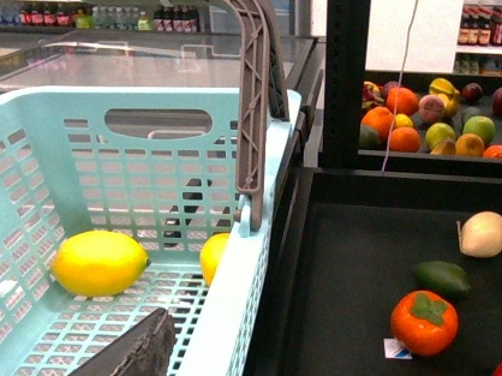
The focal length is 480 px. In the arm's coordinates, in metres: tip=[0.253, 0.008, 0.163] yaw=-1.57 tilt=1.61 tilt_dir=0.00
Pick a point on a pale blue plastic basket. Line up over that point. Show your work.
Pale blue plastic basket: pixel (10, 192)
Spot straight below the gripper: below the picture
Offset right in the picture ≈ -0.285 m
Offset up in the picture ≈ 0.318 m
Picture right, in the arm's axes = (cos(yaw), sin(yaw)) = (cos(-1.57), sin(-1.57)) = (0.001, -1.000)
Picture up, in the arm's axes = (-sin(yaw), cos(yaw)) = (1.000, 0.001)
Move = offset right · picture right + offset up · picture up = -0.285 · (0.001, -1.000) + 0.318 · (1.000, 0.001) = (0.318, 0.285) m
Target = tip + move = (0.253, 0.008) + (0.318, 0.285) = (0.571, 0.293) m
Length of the move = √(0.318² + 0.285²) = 0.427 m
Lined up already (within 0.02 m)? 0.427 ≥ 0.02, so no
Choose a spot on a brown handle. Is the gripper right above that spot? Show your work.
Brown handle: pixel (252, 49)
Spot straight below the gripper: below the picture
Offset right in the picture ≈ -0.043 m
Offset up in the picture ≈ 0.171 m
Picture right, in the arm's axes = (cos(yaw), sin(yaw)) = (cos(-1.57), sin(-1.57)) = (0.001, -1.000)
Picture up, in the arm's axes = (-sin(yaw), cos(yaw)) = (1.000, 0.001)
Move = offset right · picture right + offset up · picture up = -0.043 · (0.001, -1.000) + 0.171 · (1.000, 0.001) = (0.171, 0.043) m
Target = tip + move = (0.253, 0.008) + (0.171, 0.043) = (0.424, 0.051) m
Length of the move = √(0.171² + 0.043²) = 0.176 m
Lined up (within 0.02 m)? 0.176 ≥ 0.02, so no
